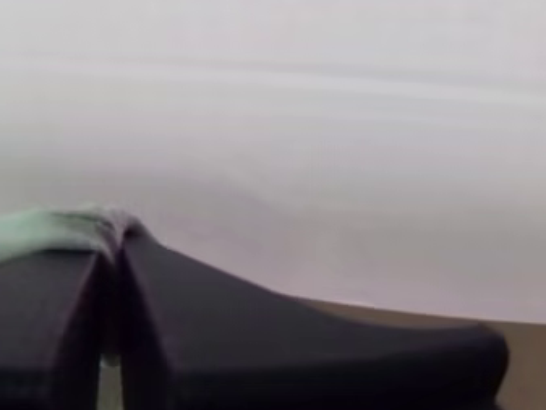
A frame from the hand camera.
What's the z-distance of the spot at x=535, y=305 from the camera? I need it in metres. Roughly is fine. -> 0.60
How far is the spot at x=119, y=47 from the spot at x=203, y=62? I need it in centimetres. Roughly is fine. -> 9
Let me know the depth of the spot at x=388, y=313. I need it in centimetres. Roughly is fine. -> 62
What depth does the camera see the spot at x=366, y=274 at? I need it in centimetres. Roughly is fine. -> 62
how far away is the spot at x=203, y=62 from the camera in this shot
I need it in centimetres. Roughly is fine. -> 51
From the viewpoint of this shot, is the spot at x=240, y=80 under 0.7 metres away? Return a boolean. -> True
